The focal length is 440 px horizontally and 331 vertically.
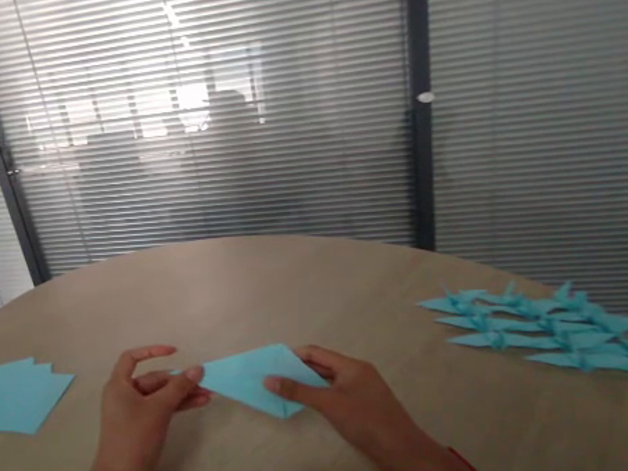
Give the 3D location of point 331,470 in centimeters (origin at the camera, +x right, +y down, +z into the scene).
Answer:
(0.6, 25.8, 43.8)

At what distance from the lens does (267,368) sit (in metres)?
0.419

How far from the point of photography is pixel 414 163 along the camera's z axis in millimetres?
1285

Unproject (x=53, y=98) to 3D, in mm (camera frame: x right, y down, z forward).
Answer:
(-661, -484, 993)

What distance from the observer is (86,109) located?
3.270 ft

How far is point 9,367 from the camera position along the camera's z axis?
0.520 meters

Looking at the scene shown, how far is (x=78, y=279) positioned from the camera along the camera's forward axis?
0.779 m

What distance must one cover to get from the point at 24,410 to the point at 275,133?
97.7 cm

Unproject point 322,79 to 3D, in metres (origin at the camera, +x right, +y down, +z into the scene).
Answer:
(0.026, -0.518, 1.146)

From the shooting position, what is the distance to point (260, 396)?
411 millimetres

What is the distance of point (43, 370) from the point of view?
519 millimetres

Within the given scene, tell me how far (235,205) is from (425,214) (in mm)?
494

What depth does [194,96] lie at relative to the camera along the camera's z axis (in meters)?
1.057

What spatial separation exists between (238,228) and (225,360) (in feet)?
3.205

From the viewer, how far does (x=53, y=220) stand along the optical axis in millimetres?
1190

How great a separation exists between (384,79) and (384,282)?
710 mm
